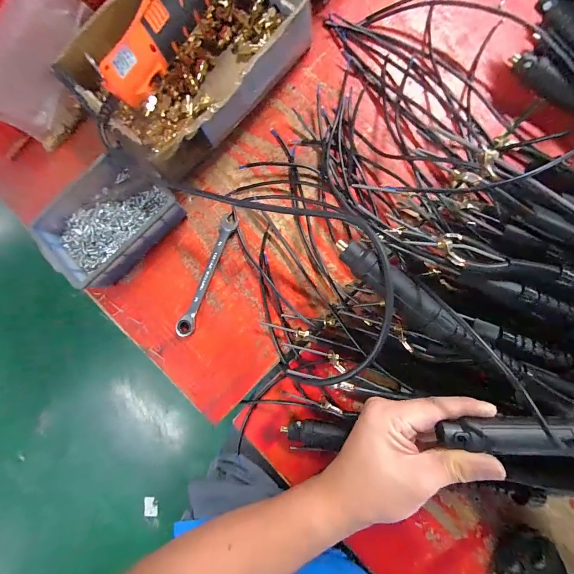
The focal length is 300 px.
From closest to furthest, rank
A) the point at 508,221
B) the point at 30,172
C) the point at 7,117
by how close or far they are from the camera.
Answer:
the point at 508,221, the point at 7,117, the point at 30,172

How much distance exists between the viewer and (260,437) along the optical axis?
358 millimetres

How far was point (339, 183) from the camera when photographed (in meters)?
0.351

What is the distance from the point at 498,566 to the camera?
0.317 meters

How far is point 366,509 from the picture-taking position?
235 mm

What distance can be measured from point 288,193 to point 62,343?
1195 millimetres

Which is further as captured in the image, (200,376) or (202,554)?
(200,376)

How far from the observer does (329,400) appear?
0.347 metres

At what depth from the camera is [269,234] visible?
14.14 inches

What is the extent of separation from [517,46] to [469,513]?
0.528 m

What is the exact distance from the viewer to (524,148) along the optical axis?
0.322 metres

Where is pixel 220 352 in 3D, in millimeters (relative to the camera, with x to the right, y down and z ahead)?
(-80, 78, 362)

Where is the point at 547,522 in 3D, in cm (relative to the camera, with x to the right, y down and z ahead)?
(27.0, 24.4, 31.4)

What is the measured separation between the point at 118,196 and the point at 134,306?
0.429 feet

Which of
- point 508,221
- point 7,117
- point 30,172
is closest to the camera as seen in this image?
point 508,221

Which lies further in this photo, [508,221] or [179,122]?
[179,122]

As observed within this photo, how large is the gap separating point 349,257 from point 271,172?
0.169 metres

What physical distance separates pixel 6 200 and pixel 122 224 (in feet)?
0.546

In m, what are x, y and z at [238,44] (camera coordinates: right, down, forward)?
(-0.059, -0.293, 0.367)

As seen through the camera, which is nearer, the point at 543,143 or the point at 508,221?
the point at 508,221

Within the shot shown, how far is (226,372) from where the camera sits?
14.20 inches

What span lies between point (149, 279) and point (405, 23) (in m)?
0.438

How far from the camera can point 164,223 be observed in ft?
1.137
